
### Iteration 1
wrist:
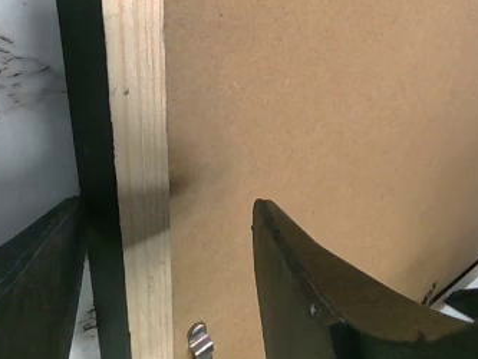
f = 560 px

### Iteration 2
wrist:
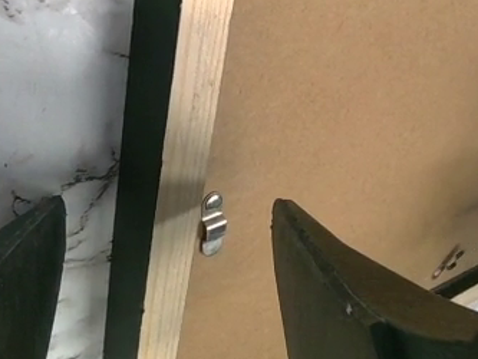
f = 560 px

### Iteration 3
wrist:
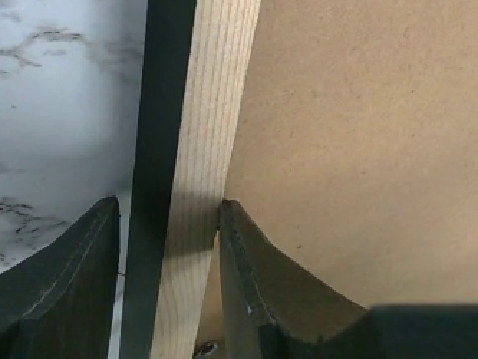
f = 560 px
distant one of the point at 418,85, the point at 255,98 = point at 418,85
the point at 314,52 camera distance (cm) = 14.5
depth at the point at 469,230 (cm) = 25.0
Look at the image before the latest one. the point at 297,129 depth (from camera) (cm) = 18.3
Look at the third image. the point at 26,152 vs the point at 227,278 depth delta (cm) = 3.2
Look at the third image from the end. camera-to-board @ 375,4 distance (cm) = 19.3
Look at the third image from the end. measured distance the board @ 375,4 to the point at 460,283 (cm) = 25.2
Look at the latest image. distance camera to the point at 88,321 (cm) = 9.6
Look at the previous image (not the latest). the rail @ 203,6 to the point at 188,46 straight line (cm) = 1.0
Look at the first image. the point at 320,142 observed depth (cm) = 20.6
